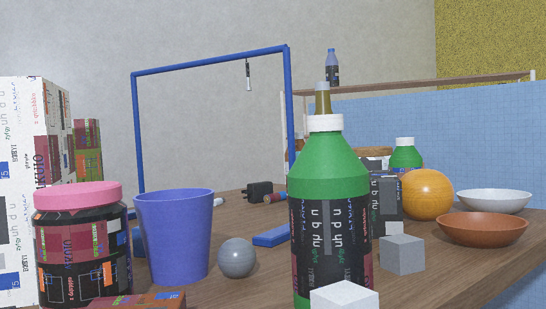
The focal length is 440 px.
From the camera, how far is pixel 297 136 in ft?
2.702

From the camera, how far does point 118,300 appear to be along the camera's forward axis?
0.324m

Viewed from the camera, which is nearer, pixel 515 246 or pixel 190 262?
pixel 190 262

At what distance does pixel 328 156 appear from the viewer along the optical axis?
33.5 centimetres

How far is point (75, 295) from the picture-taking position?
332mm

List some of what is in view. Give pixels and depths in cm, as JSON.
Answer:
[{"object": "jar", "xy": [81, 244], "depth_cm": 33.2}, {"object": "ball", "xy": [236, 257], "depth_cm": 42.3}, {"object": "plug", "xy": [257, 191], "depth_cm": 85.3}, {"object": "cup", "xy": [176, 233], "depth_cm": 41.7}]

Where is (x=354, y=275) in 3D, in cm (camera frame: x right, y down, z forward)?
(6.2, 9.2, 33.3)

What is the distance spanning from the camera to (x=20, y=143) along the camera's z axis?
388 mm

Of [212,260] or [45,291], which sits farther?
[212,260]

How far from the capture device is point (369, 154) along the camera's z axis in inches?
30.27

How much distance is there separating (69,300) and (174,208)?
11.8 centimetres

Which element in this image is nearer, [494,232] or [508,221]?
[494,232]

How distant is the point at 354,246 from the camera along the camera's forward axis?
33.2 cm

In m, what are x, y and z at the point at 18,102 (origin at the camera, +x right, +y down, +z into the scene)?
(-0.225, -0.046, 0.386)

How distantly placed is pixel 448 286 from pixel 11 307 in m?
0.391

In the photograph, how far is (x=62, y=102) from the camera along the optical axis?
48.1 cm

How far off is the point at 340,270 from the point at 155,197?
0.235m

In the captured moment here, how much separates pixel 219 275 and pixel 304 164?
0.181 meters
